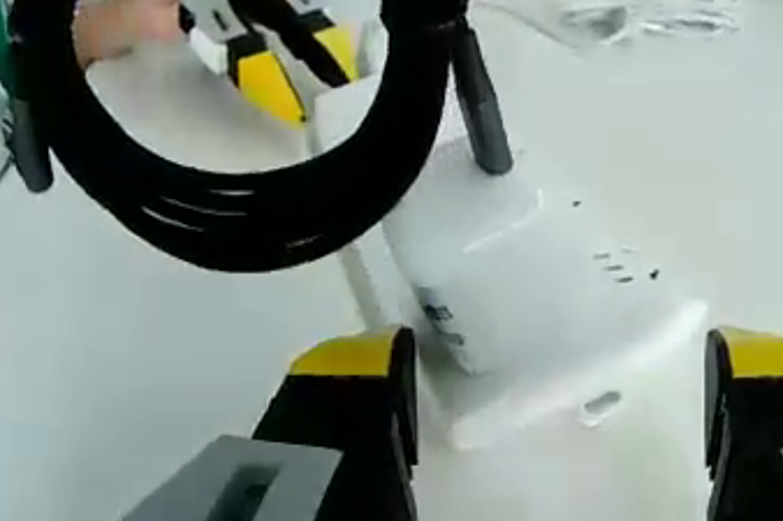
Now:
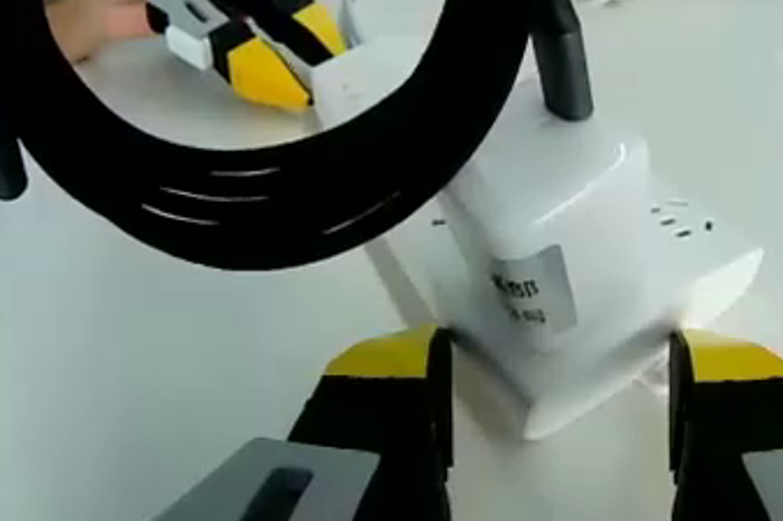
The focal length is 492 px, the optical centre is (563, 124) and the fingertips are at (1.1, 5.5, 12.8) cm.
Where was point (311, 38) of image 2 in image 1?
[329, 58]
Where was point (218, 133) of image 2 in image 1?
[230, 134]
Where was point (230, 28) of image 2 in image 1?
[246, 40]
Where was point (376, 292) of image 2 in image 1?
[343, 293]
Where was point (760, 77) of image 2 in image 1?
[751, 122]
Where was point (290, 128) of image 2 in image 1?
[283, 142]
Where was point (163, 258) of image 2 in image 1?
[160, 254]
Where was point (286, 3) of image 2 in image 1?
[309, 23]
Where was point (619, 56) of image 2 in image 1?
[622, 97]
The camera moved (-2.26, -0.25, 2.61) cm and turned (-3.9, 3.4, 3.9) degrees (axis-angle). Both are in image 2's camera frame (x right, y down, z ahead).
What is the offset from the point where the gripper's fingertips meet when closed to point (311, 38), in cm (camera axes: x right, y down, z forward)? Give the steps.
Match in image 1: (329, 58)
Lens distortion: too large to triangulate
Depth by eye ≈ 24.5 cm
Right of the camera ≈ -14.0 cm
Down from the camera ≈ -4.8 cm
From the fingertips = (right, down, depth) - fingertips = (-14.0, -4.8, 24.5) - (1.1, 5.5, 12.8) = (-15.1, -10.3, 11.7) cm
Between the fingers? no
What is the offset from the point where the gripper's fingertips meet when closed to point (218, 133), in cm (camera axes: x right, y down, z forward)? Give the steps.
Match in image 1: (230, 134)
Lens distortion: too large to triangulate
Depth by eye ≈ 21.5 cm
Right of the camera ≈ -18.3 cm
Down from the camera ≈ 0.4 cm
From the fingertips = (right, down, depth) - fingertips = (-18.3, 0.4, 21.5) - (1.1, 5.5, 12.8) = (-19.4, -5.1, 8.7) cm
Between the fingers? no
